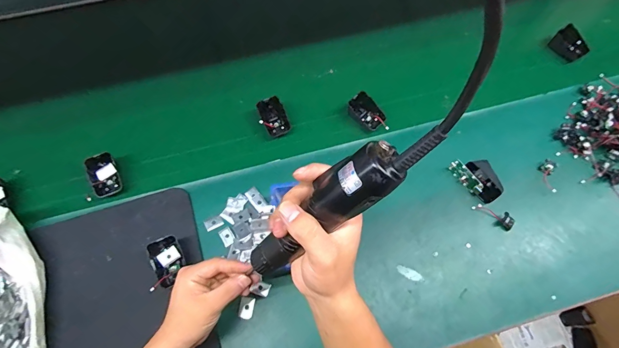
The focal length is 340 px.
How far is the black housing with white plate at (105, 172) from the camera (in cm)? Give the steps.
Edges: (97, 154), (111, 196)
Real size: about 7.2 cm
Apparent size = sqrt((111 - 97)^2 + (196 - 154)^2) = 44 px
Depth = focal length * real size / apparent size = 340 * 7.2 / 44 = 55.6 cm
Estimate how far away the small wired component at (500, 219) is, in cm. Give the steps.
Edges: (473, 206), (510, 230)
Real size: about 7.2 cm
Apparent size = sqrt((510 - 473)^2 + (230 - 206)^2) = 44 px
Depth = focal length * real size / apparent size = 340 * 7.2 / 44 = 55.6 cm
